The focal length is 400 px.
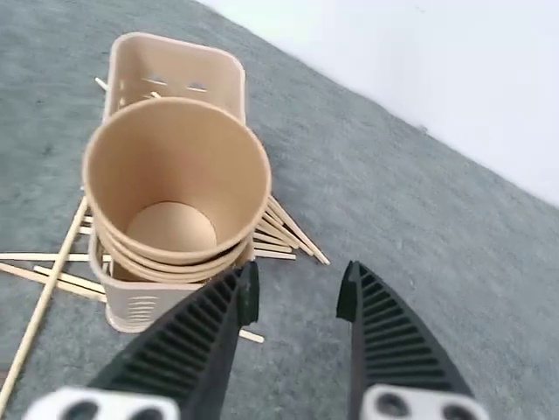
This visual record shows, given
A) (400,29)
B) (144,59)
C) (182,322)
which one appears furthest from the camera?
(400,29)

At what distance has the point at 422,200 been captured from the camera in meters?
0.477

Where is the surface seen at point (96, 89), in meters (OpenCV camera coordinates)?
(-0.177, -0.117, 0.395)

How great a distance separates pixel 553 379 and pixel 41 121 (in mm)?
582

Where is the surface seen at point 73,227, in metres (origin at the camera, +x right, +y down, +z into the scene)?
(-0.168, 0.016, 0.333)

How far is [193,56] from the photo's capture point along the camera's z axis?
0.898ft

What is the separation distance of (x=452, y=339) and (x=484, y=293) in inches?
2.98

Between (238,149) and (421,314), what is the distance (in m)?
0.302

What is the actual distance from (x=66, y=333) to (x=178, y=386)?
262mm

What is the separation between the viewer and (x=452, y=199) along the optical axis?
49.3cm

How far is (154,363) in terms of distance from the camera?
0.294 ft

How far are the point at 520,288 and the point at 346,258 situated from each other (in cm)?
22.6

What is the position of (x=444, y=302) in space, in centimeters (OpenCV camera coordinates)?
(17.9, 10.0, 42.5)

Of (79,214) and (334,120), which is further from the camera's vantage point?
(334,120)

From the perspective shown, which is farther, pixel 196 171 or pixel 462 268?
pixel 462 268

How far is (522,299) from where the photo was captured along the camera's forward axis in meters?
0.462

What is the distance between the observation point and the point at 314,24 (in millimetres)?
473

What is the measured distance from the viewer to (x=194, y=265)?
187 millimetres

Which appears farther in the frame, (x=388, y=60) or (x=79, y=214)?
(x=388, y=60)

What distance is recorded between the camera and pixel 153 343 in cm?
9.4

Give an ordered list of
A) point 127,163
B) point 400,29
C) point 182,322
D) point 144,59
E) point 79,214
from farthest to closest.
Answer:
point 400,29 > point 79,214 > point 144,59 > point 127,163 > point 182,322

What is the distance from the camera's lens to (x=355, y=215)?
1.429 ft

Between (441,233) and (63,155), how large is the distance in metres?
0.405
